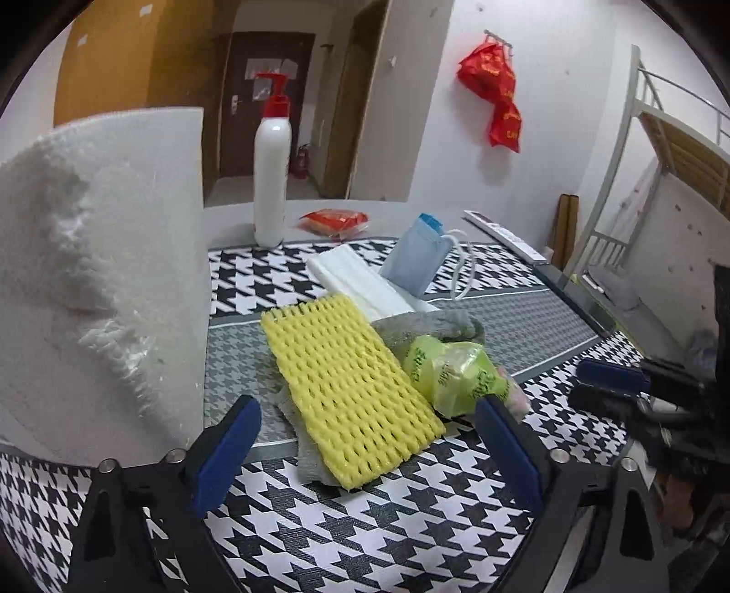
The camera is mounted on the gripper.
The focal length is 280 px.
Q: If this photo were printed on clear film and viewed from the back, would the pump bottle at <272, 182> be on the right or left of the blue mask?
A: right
Q: Relative to the blue mask, does the red packet at <336, 221> belong to the background or the foreground of the shot?
A: the background
Q: If the camera focused exactly on the red packet at <336, 221>, would the blue mask be blurred because it lies behind the focus or in front of the focus?
A: in front of the focus
Q: If the pump bottle at <272, 182>'s image x-coordinate (increasing rightward) were mistakenly reported using the blue mask's, would the value be too small or too large?
A: too large
